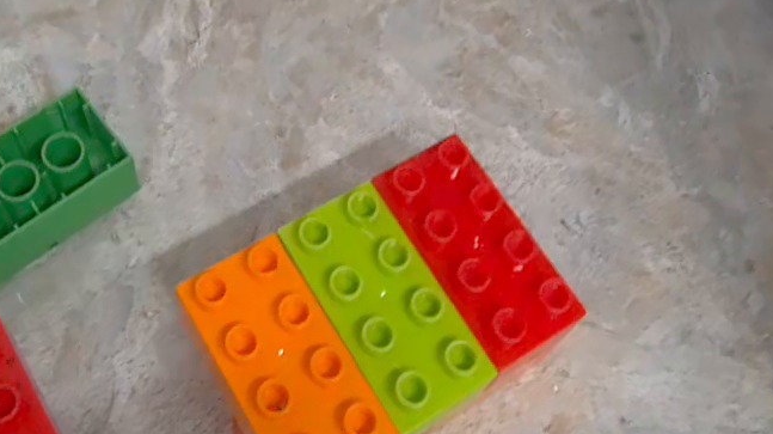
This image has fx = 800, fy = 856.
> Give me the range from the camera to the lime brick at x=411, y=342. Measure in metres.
0.211 m
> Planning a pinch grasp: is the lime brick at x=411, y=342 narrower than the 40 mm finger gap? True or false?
true
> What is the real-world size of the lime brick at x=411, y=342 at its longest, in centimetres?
6.2 cm
